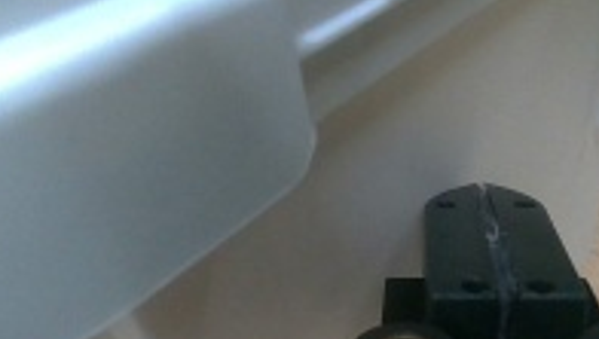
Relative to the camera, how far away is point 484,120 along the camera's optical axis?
116mm

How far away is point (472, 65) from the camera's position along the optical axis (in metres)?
0.102

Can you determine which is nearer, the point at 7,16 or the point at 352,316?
the point at 7,16

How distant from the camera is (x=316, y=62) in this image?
0.233 feet

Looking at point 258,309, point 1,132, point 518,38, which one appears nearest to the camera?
point 1,132

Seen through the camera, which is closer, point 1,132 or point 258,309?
point 1,132

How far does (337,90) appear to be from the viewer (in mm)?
75

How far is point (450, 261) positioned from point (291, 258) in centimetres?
2.0

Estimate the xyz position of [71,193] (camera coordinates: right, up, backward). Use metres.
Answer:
(-0.017, -0.002, -0.054)

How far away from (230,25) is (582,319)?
50mm

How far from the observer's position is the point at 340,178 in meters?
0.087

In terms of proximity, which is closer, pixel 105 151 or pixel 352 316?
pixel 105 151

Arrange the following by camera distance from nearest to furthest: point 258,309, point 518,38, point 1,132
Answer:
1. point 1,132
2. point 258,309
3. point 518,38

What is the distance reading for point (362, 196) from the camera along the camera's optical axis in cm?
9.1

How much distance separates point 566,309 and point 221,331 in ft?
0.135

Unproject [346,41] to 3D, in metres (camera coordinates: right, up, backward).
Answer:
(0.005, 0.014, -0.073)

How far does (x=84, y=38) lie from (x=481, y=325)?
2.01 inches

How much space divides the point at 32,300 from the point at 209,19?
0.026 m

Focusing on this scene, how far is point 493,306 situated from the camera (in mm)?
74

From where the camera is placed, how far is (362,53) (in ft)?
0.249

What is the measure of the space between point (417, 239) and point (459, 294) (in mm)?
32

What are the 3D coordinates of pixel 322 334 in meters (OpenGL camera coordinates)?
(0.003, -0.024, -0.095)

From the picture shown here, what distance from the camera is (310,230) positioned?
0.086 meters
